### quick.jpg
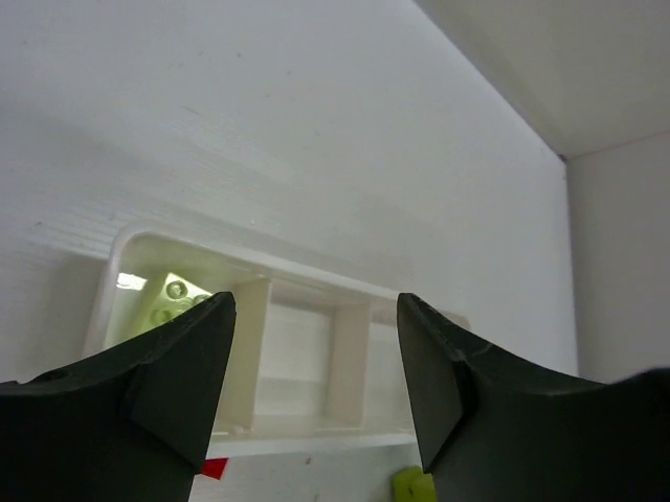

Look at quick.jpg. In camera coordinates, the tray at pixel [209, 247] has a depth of 0.195m.
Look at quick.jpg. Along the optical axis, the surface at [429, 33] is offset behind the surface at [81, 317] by 0.282m.
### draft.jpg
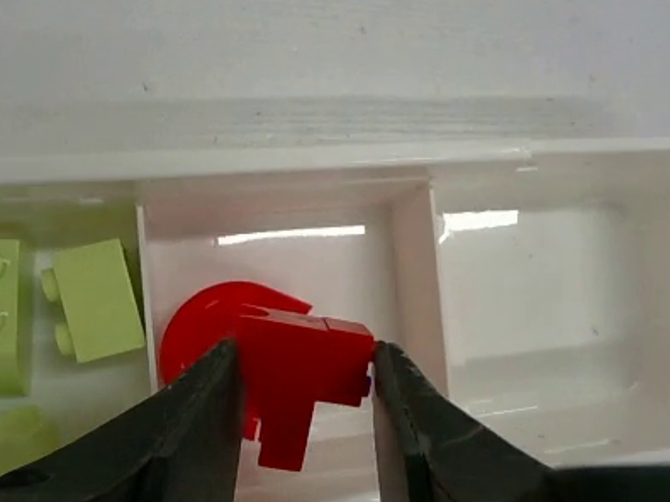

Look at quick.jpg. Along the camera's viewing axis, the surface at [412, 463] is 0.361m out.
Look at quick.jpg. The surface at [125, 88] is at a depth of 0.238m.
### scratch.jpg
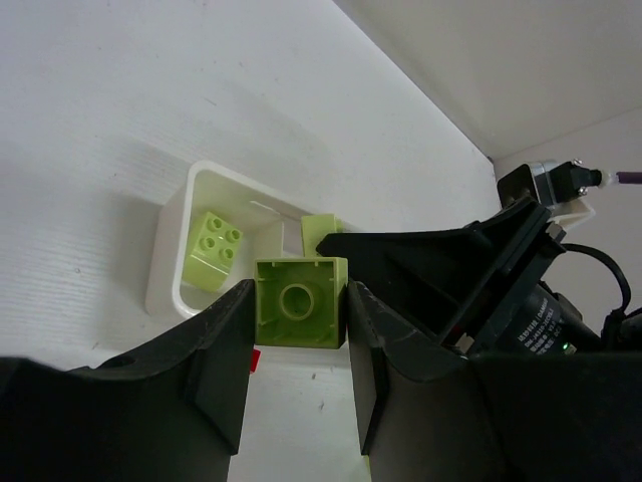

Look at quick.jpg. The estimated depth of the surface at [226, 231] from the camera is 0.270m.
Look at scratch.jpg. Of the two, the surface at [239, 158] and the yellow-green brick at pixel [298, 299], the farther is the surface at [239, 158].
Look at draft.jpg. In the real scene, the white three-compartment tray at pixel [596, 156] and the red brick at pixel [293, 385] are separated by 0.123m, point to point.
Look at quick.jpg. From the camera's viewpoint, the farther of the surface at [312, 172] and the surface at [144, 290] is the surface at [312, 172].
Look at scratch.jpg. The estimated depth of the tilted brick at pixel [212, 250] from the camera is 0.271m.
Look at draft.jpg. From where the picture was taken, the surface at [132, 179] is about 0.166m away.
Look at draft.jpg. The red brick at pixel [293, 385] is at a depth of 0.139m.
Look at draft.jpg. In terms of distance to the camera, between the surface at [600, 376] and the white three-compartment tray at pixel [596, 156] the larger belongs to the surface at [600, 376].
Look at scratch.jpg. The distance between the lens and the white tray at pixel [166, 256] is 0.229m.
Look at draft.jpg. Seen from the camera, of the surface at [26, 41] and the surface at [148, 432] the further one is the surface at [26, 41].
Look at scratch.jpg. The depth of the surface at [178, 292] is 0.206m.
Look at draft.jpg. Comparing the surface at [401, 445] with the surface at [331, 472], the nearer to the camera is the surface at [401, 445].
